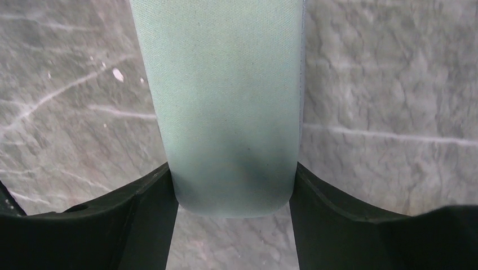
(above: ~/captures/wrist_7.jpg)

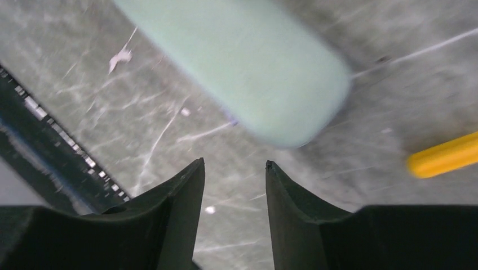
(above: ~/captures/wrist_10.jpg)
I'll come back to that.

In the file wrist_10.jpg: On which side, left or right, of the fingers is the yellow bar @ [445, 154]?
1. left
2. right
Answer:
2
